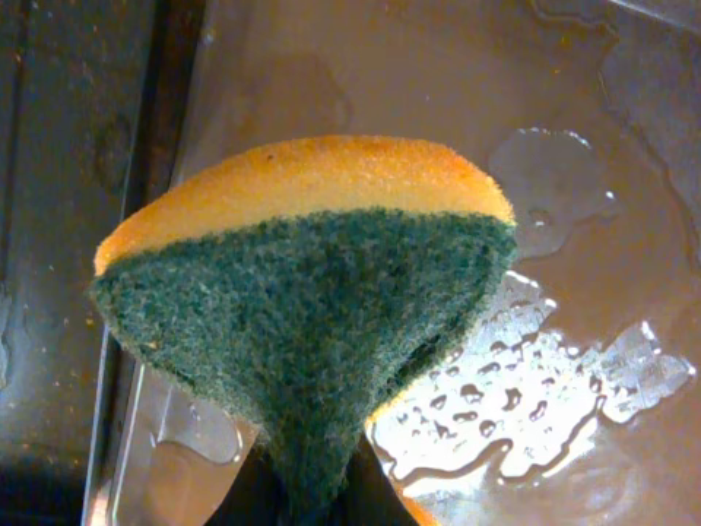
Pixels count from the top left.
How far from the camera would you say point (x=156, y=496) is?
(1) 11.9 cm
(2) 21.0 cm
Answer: 2
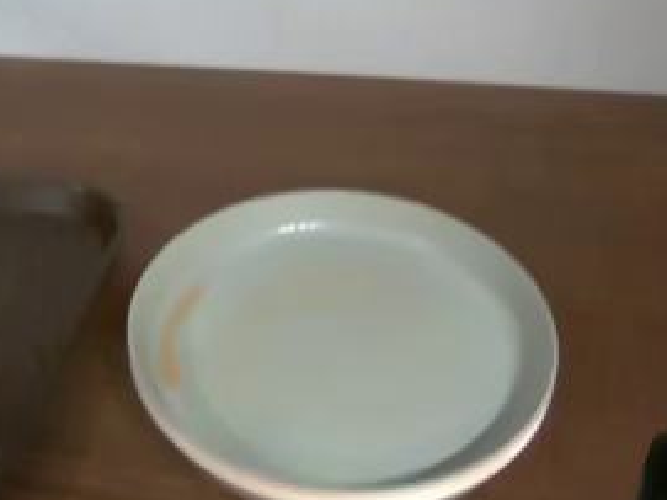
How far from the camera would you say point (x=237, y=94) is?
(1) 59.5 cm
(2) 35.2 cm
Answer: 1
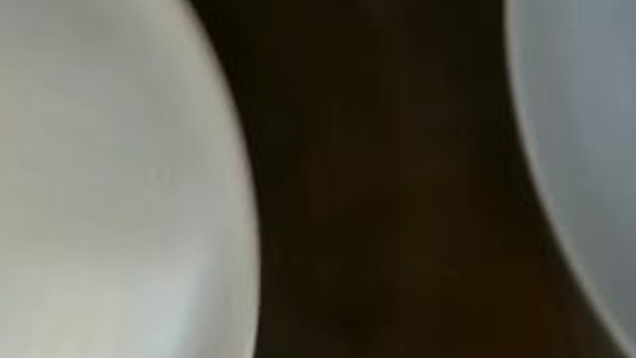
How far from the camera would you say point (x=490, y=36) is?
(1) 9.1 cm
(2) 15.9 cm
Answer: 2
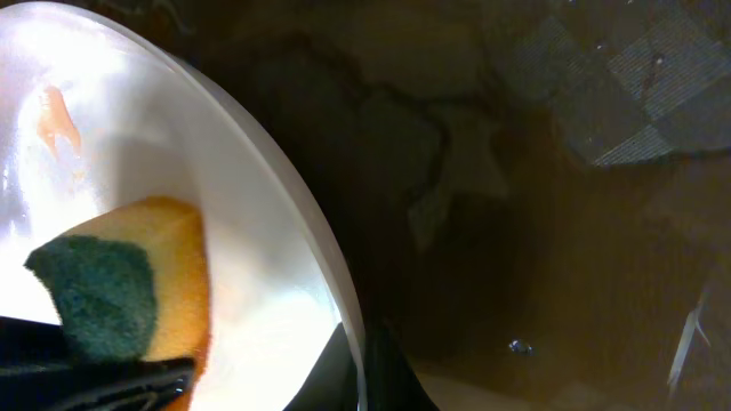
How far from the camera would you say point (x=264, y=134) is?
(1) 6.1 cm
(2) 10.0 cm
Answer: 2
